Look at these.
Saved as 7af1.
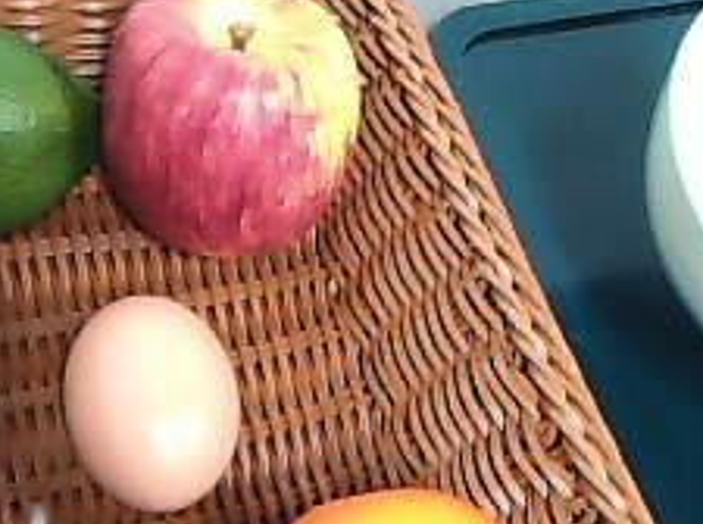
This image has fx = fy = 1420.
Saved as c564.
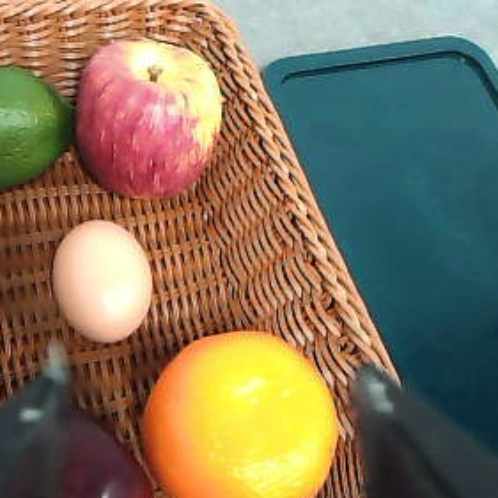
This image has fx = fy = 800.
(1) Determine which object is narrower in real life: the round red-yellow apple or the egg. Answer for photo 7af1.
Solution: egg
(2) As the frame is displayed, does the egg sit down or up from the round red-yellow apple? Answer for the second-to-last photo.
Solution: down
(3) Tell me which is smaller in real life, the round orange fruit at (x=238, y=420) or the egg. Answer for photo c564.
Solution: egg
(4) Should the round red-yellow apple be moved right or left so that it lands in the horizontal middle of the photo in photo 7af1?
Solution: right
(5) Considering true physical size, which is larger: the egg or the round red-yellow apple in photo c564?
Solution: round red-yellow apple
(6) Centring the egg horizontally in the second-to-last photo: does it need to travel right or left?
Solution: right
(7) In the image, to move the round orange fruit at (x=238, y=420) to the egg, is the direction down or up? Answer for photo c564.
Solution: up
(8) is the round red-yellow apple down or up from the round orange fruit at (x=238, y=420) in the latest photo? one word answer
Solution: up
